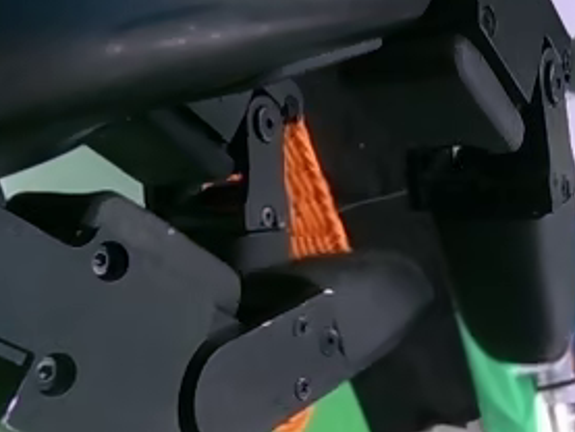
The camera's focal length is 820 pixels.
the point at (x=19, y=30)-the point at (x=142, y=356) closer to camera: point at (x=19, y=30)
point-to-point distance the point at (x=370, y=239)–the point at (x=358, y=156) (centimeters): 11.5
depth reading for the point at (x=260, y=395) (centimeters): 10.5
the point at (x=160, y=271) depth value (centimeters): 9.6
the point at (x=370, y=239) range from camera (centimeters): 110.4
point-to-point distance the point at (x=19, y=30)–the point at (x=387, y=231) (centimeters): 104.2
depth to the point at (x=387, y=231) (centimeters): 109.3
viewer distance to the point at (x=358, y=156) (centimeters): 107.4
